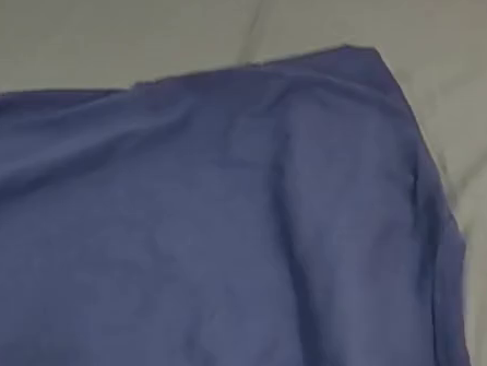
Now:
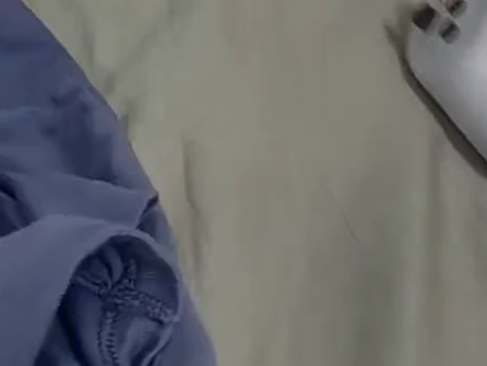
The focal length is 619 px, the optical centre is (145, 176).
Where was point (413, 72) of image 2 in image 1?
out of view
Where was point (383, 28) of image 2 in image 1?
out of view
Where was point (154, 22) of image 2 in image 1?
[484, 151]
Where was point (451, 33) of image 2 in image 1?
out of view
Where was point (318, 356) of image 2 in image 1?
out of view
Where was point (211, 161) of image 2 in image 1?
out of view
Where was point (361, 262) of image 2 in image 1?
out of view
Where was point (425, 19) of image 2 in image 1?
out of view
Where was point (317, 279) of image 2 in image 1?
out of view
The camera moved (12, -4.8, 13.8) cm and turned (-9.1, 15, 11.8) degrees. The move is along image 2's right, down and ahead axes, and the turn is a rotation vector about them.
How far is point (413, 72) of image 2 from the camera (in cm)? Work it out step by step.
In image 1: out of view, so can't triangulate
Depth by eye ≈ 29.5 cm
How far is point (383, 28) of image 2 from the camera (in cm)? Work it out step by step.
In image 1: out of view, so can't triangulate
Depth by eye ≈ 32.3 cm
